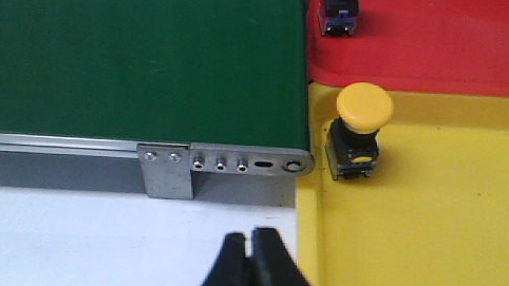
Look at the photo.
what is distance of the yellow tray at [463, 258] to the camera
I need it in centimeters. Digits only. 36.1
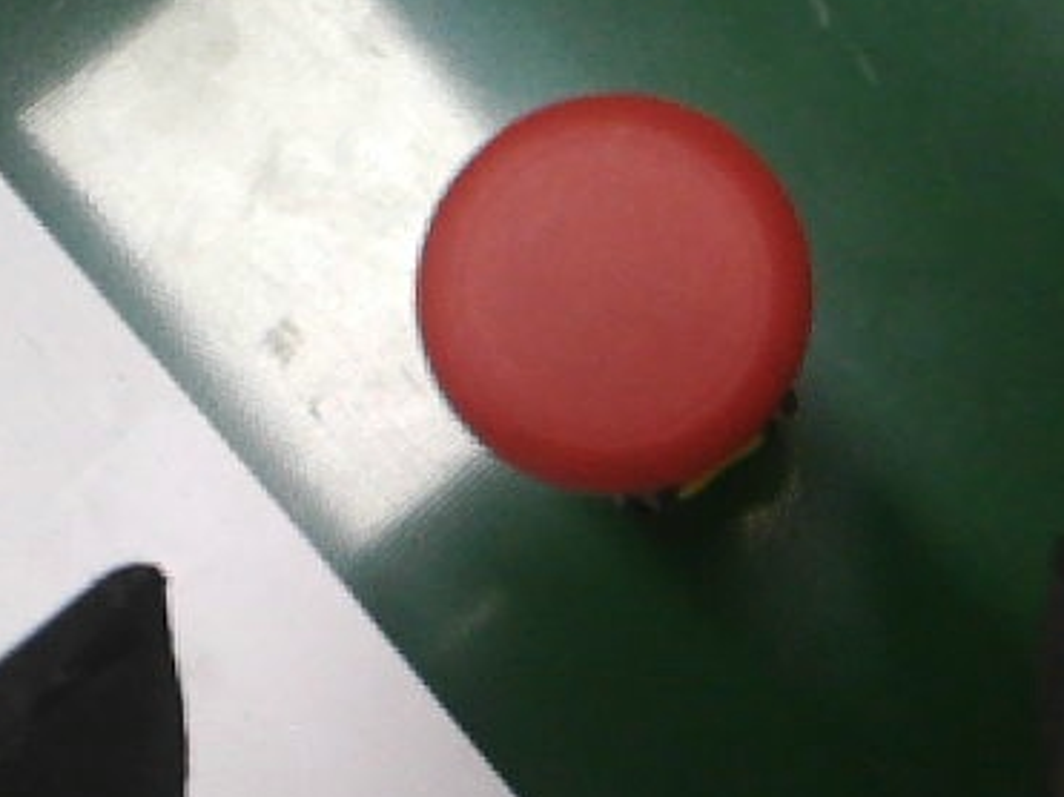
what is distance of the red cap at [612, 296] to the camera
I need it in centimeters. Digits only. 9.9
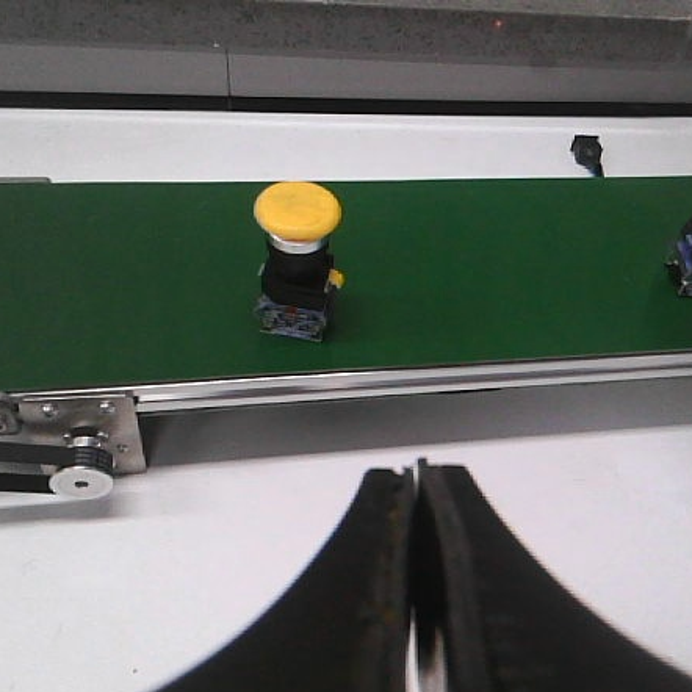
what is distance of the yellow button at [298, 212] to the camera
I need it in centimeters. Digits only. 33.8
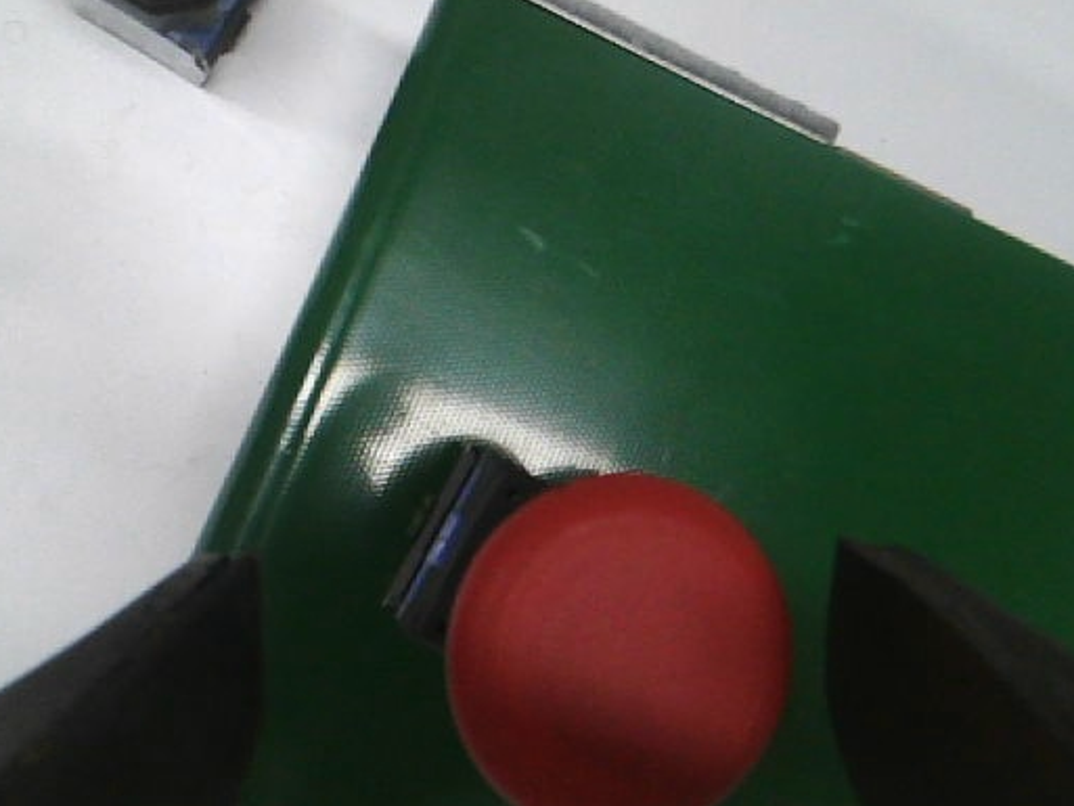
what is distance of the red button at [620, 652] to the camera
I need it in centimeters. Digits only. 11.7
